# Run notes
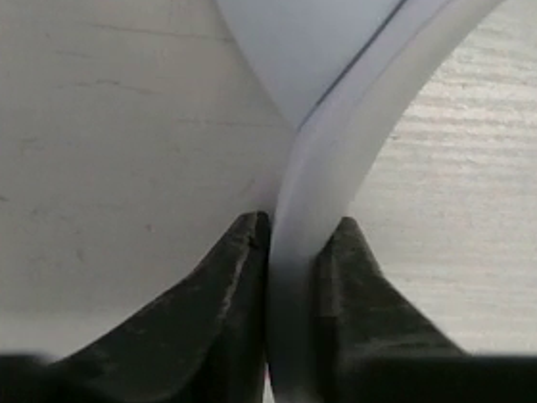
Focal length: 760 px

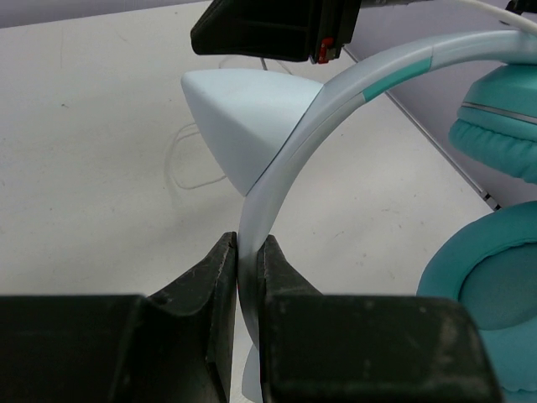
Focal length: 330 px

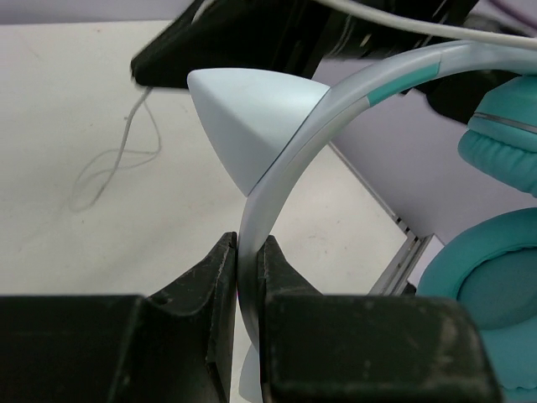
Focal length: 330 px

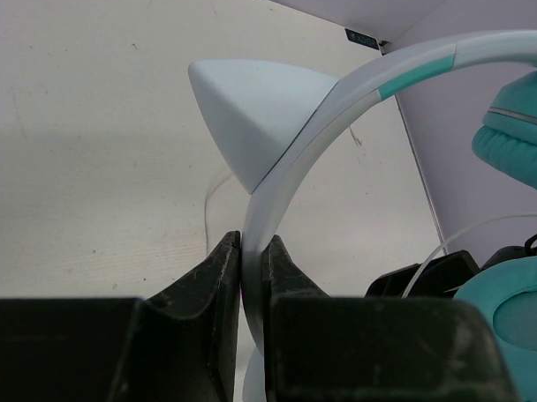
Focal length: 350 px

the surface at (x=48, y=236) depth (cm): 36.2
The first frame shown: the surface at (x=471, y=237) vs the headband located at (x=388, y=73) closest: headband located at (x=388, y=73)
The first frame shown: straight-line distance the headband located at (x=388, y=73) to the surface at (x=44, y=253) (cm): 8.1
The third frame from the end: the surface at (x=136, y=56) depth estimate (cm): 55.0
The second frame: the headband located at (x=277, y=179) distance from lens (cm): 11.2
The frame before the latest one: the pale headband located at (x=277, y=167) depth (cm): 11.1
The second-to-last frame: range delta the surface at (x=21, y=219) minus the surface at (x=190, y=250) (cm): -8.5
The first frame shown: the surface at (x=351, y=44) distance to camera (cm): 10.8
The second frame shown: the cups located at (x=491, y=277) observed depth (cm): 14.5
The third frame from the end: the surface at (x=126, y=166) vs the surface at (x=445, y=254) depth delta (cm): 30.2
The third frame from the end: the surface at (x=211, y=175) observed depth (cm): 49.1
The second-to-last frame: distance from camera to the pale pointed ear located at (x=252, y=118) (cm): 11.0
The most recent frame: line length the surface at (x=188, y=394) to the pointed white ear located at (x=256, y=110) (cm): 8.2
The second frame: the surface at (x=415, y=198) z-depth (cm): 60.2
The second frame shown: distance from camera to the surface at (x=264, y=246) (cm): 12.4
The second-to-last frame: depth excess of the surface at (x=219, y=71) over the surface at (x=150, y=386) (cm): 8.0
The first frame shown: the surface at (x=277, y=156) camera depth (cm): 14.4
